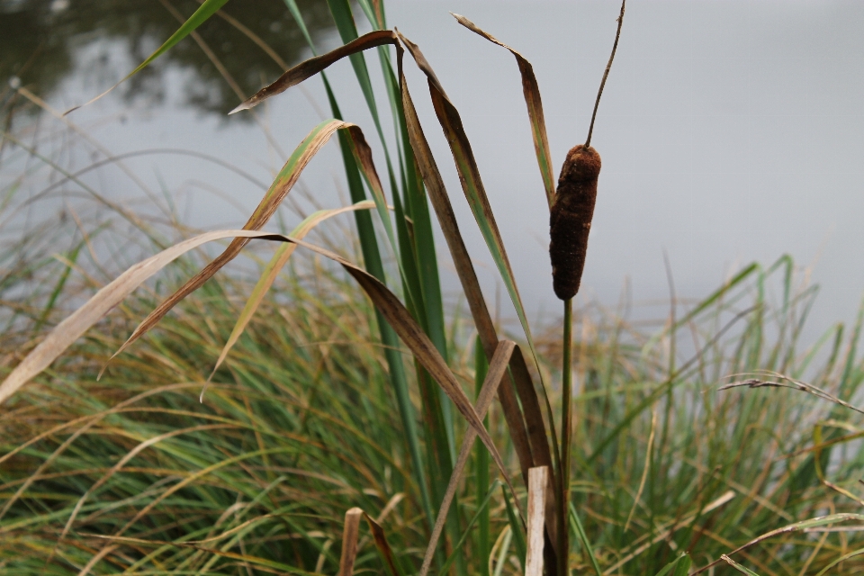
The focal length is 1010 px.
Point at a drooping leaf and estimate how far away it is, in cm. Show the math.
Pixel: (472, 187)
Edge pixels: (399, 33), (550, 414)
Size in pixels = √((550 − 399)² + (414 − 33)²) = 410 px
Actual size ≈ 38.3 cm
Depth = focal length × actual size / size in pixels = 1010 × 38.3 / 410 = 94.3 cm
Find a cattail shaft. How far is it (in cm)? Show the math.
Pixel: (572, 218)
Edge pixels: (562, 299), (581, 144)
Size in pixels = √((581 − 562)² + (299 − 144)²) = 156 px
Actual size ≈ 14.2 cm
Depth = focal length × actual size / size in pixels = 1010 × 14.2 / 156 = 91.9 cm
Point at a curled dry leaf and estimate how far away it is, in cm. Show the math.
Pixel: (274, 272)
Edge pixels: (201, 396), (366, 200)
Size in pixels = √((366 − 201)² + (396 − 200)²) = 256 px
Actual size ≈ 23.4 cm
Depth = focal length × actual size / size in pixels = 1010 × 23.4 / 256 = 92.3 cm
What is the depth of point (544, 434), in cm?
106.8
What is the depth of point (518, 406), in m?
1.05
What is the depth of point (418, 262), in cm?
109.6
